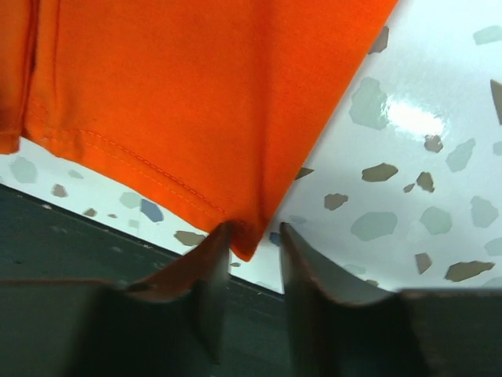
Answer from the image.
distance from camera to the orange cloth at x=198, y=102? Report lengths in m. 0.122
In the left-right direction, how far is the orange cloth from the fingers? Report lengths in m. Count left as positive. 0.022
